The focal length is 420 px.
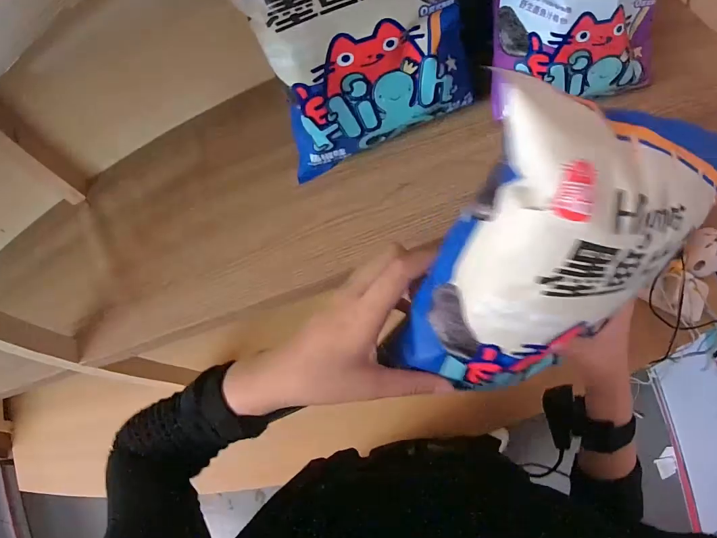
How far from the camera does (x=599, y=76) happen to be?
0.976 feet

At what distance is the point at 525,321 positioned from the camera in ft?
0.64

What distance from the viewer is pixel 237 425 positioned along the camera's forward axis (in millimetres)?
278

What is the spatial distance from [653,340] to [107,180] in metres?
1.20

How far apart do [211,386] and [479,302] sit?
20.1 cm

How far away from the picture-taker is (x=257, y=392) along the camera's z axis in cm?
26.8

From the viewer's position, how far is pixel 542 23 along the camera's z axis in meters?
0.26

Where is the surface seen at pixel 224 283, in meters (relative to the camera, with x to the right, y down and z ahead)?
(-0.143, 0.017, 0.426)

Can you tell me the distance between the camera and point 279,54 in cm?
28.1

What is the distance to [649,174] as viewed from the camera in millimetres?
157

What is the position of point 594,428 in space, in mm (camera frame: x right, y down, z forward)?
(213, 156, 323)

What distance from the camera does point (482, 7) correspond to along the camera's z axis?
31.3 cm

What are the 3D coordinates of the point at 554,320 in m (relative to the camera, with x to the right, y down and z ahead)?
(0.098, 0.027, 0.193)

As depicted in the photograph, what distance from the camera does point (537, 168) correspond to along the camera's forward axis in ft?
0.46
